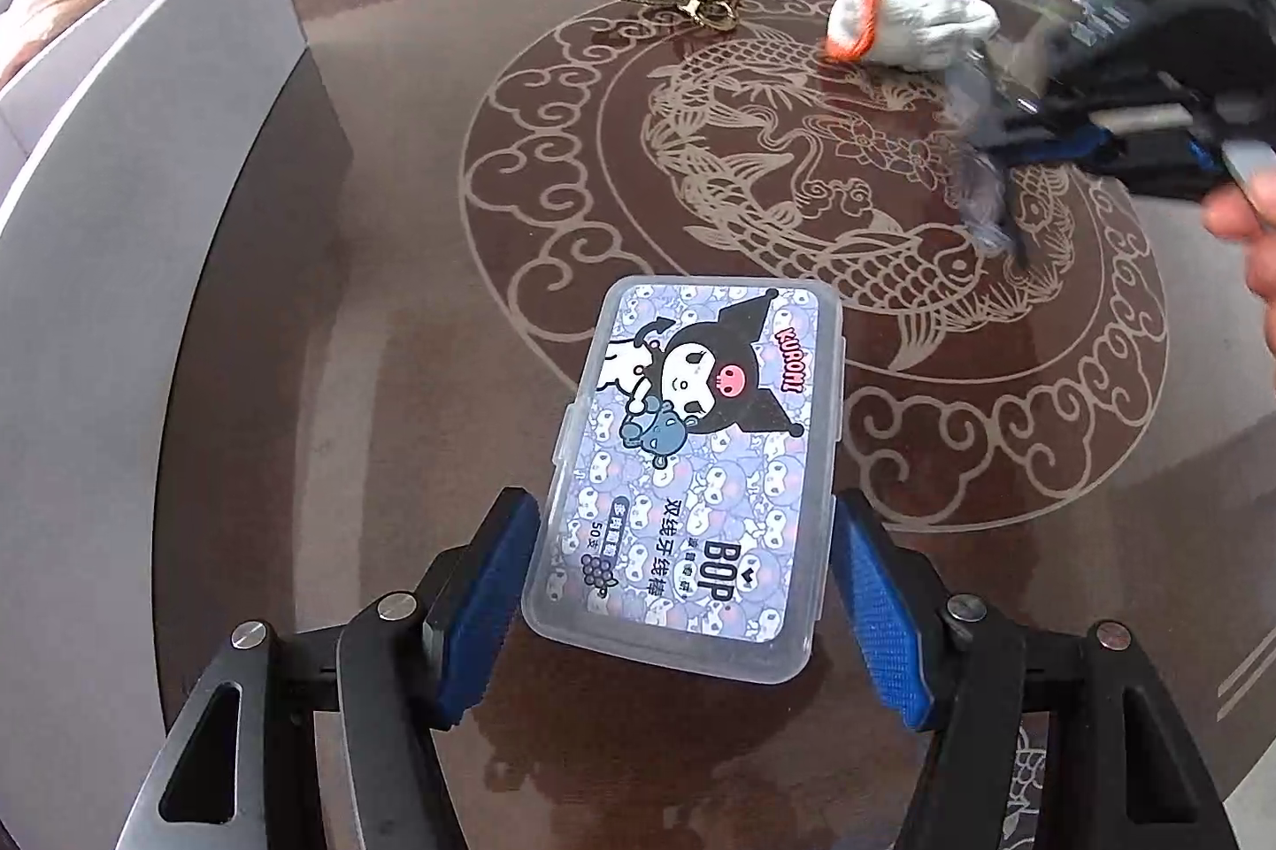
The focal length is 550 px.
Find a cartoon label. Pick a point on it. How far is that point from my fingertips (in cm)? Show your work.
Where the fingertips would meet: at (674, 502), depth ≈ 13.1 cm
Cartoon label: at (690, 479), depth ≈ 10.8 cm
Ahead = object depth - fingertip depth = 10.8 - 13.1 = -2.3 cm
Right of the fingertips ≈ 0.3 cm
Down from the fingertips ≈ -1.1 cm
Total distance = sqrt(ahead^2 + right^2 + down^2) = sqrt((-2.3)^2 + 0.3^2 + (-1.1)^2) = 2.6 cm
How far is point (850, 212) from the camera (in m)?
0.201
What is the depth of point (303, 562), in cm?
12.6
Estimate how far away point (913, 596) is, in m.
0.078
